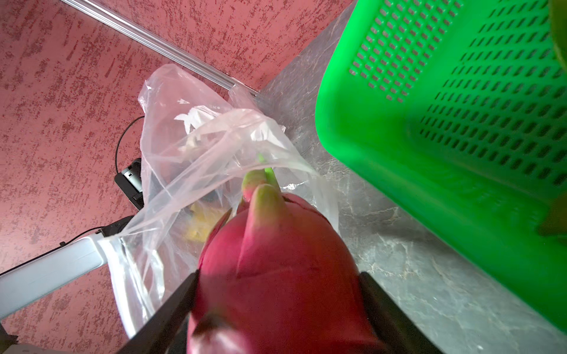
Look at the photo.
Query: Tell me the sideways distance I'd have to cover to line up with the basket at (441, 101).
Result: 152mm right to line up with the basket at (441, 101).
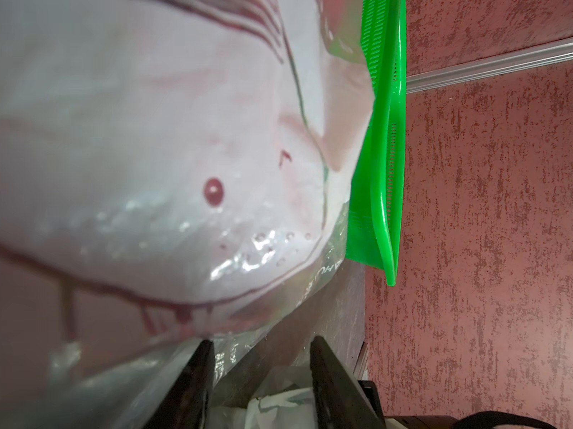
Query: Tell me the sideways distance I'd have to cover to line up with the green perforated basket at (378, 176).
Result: 87mm right to line up with the green perforated basket at (378, 176).
